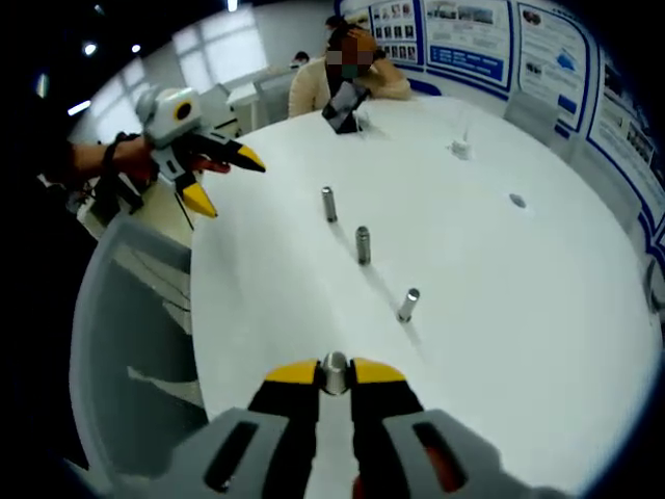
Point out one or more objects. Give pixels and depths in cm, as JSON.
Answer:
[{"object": "bare pin", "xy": [407, 305], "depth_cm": 19.1}]

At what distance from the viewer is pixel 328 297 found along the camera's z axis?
0.25m

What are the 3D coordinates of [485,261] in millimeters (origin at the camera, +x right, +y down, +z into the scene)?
(204, 5, 248)

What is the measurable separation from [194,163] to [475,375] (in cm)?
43.3

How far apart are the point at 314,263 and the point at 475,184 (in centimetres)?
33.6

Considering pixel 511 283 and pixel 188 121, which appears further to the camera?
pixel 511 283

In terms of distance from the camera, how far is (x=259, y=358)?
216mm

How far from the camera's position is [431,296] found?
0.23 m

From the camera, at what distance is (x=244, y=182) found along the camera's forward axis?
433 mm

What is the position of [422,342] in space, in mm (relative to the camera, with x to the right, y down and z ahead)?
(91, 90, 206)

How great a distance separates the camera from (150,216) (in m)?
1.96

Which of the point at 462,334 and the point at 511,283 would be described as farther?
the point at 511,283

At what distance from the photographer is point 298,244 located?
0.997 feet

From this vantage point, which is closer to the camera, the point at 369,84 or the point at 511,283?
the point at 511,283

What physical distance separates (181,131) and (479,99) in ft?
8.33

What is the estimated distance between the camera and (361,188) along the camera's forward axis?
1.185ft

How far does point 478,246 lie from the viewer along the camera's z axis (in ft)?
0.86

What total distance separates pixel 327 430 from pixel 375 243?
0.23 metres
